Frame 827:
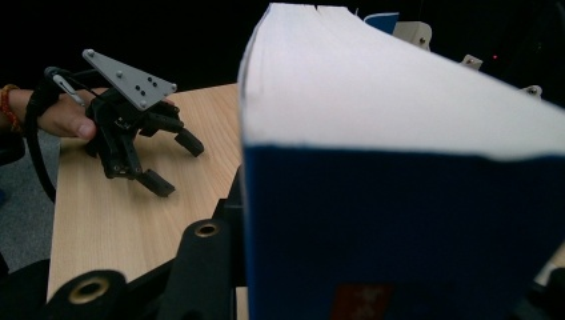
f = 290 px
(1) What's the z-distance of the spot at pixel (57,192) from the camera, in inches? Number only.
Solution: 13.7
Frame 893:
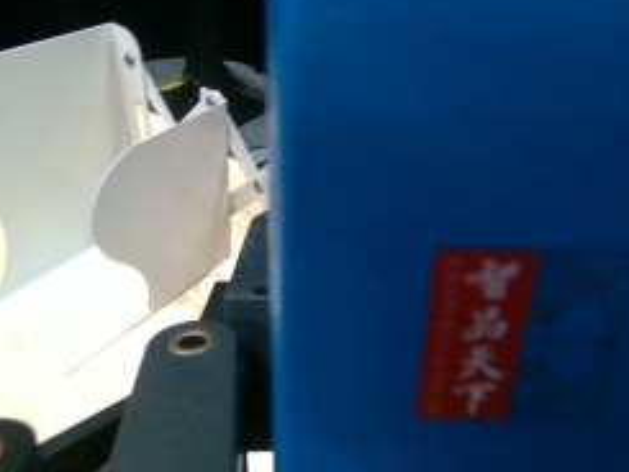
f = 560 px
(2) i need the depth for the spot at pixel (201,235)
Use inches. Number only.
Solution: 15.0
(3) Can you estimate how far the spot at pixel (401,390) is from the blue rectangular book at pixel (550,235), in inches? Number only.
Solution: 0.8
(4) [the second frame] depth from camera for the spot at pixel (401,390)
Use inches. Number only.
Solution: 2.2
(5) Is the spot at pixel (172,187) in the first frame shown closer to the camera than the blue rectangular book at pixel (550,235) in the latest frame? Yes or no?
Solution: no
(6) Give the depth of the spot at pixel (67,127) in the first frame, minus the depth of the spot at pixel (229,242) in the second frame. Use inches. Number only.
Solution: -3.6
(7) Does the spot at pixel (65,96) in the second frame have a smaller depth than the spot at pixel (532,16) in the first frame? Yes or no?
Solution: yes
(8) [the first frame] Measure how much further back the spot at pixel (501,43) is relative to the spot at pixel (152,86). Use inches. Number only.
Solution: 39.7
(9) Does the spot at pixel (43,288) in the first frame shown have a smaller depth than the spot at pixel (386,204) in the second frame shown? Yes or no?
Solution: no
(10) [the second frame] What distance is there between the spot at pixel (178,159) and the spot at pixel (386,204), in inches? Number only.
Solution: 11.5
